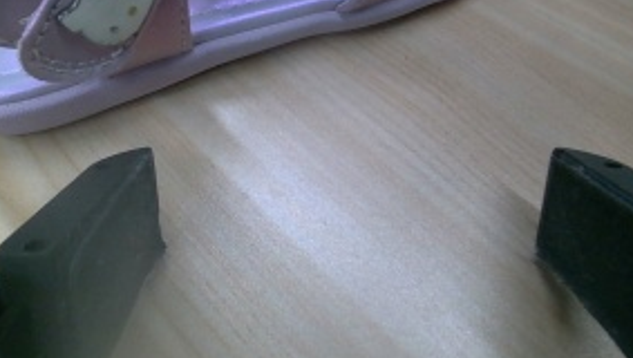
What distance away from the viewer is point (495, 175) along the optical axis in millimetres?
111

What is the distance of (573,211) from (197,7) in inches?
3.46

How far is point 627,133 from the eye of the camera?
11.6 centimetres

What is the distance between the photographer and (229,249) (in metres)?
0.10

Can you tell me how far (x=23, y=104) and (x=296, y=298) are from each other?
7.0 cm

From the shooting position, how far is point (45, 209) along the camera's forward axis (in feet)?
0.22

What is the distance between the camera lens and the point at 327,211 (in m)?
0.11

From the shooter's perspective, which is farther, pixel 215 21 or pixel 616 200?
pixel 215 21

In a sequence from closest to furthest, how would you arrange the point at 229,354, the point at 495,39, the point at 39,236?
the point at 39,236 < the point at 229,354 < the point at 495,39

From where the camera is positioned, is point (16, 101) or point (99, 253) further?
point (16, 101)

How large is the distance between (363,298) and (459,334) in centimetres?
1.9

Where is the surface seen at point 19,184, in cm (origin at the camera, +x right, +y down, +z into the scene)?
(-6.8, 0.1, 10.9)

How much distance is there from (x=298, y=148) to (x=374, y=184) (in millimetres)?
19

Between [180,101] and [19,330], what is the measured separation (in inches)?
2.75

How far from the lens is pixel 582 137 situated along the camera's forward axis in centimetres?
11.5

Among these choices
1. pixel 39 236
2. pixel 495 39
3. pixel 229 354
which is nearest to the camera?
pixel 39 236

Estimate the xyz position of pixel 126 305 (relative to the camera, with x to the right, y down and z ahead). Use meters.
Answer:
(-0.031, 0.020, 0.079)

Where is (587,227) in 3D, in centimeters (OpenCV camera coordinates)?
(4.3, 0.7, 7.8)

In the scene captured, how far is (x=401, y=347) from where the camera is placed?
9.5 cm

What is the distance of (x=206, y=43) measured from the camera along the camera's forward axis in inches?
4.32

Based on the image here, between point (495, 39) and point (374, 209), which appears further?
point (495, 39)

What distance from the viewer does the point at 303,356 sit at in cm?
9.4
